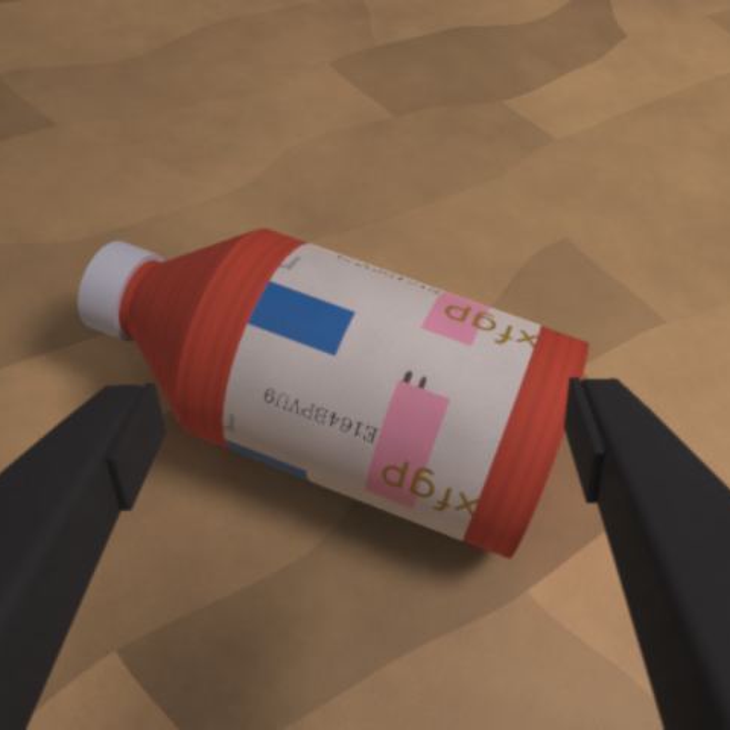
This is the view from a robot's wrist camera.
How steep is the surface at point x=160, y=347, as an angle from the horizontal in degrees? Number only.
65
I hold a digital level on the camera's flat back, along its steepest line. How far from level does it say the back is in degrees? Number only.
35
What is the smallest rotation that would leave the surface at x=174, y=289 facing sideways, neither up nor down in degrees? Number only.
49
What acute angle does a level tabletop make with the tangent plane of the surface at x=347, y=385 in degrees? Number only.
37
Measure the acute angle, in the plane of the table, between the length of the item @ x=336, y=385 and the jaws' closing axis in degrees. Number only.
21
